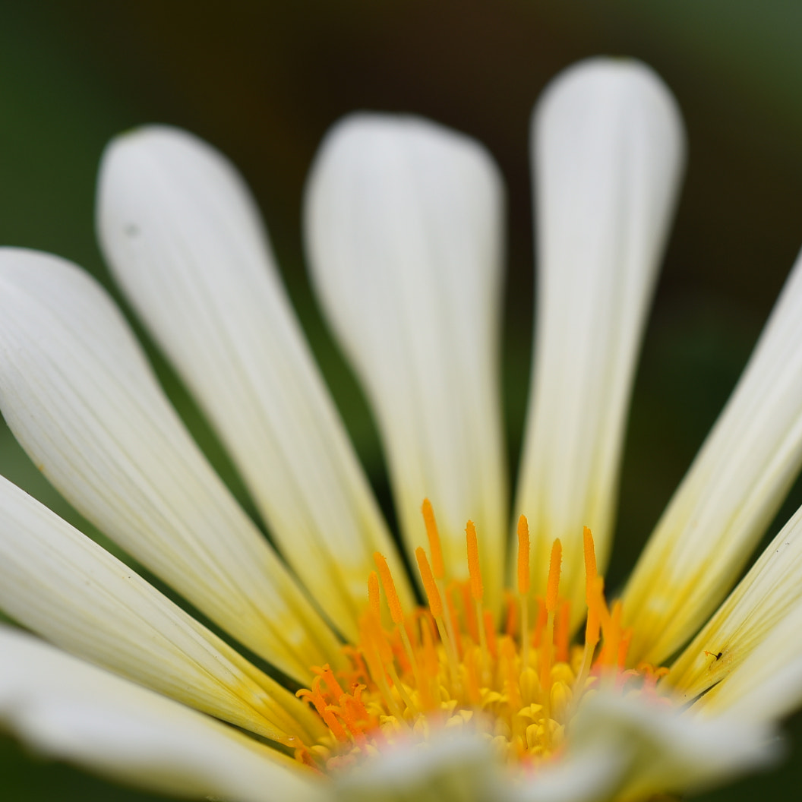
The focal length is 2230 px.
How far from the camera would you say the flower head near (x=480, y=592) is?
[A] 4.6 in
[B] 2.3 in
[A]
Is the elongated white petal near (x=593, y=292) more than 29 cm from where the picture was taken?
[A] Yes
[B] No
[B]
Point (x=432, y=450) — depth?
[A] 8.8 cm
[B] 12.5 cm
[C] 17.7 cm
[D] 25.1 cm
[B]
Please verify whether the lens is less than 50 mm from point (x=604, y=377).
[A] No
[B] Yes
[A]
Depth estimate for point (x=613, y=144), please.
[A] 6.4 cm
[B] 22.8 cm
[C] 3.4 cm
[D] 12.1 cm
[D]
